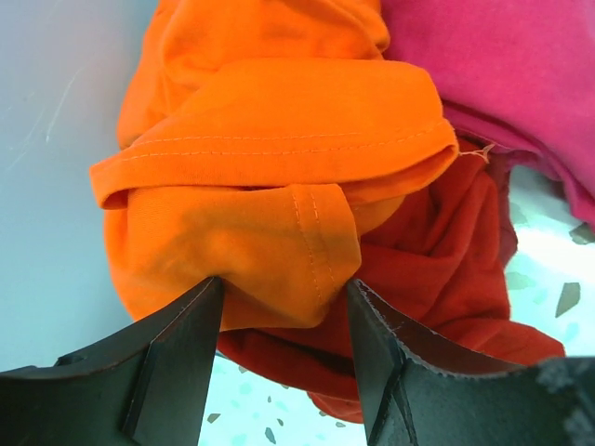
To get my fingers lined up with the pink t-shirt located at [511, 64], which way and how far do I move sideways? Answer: Right 4.1 in.
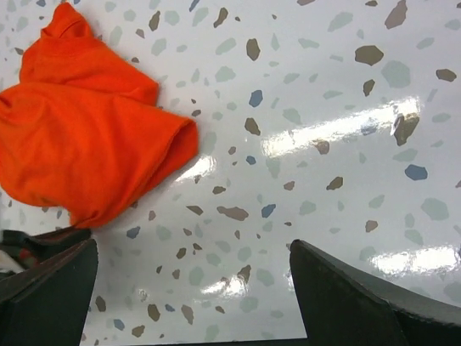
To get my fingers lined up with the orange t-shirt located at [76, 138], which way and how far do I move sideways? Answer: Left 4.7 in.
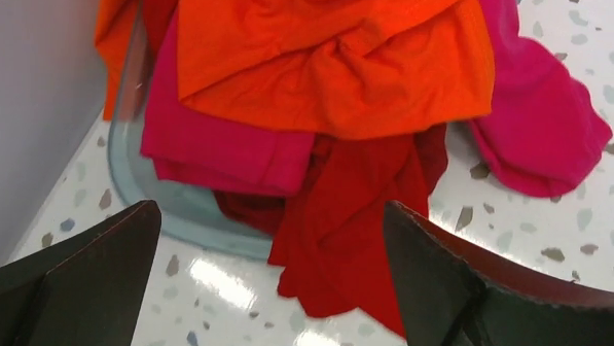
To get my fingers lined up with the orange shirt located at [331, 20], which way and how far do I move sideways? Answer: Right 1.5 in.
